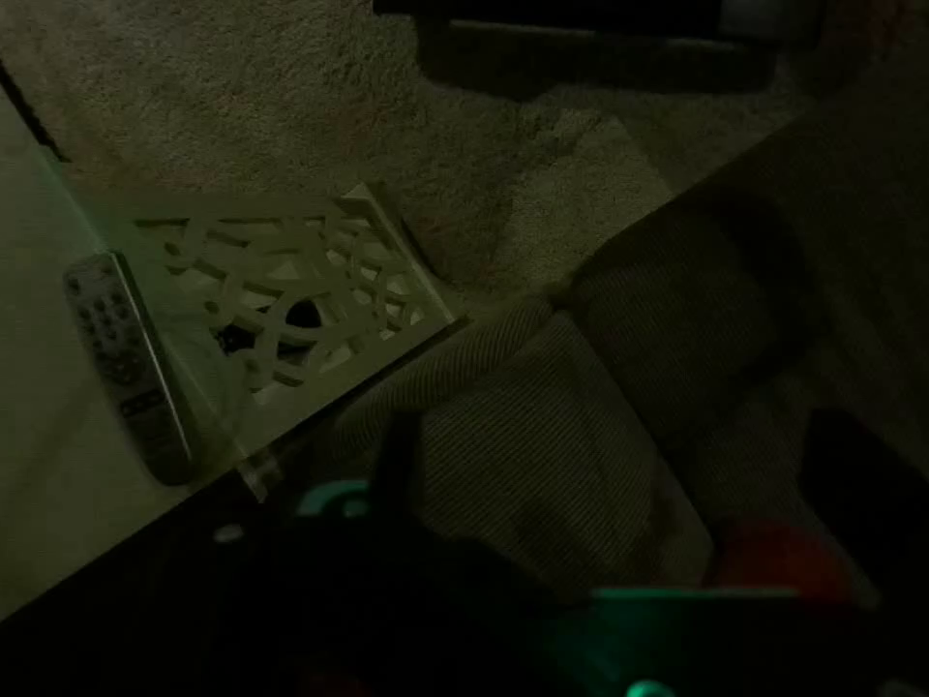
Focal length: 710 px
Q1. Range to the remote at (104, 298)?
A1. approximately 475 mm

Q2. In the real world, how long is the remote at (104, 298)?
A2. approximately 164 mm

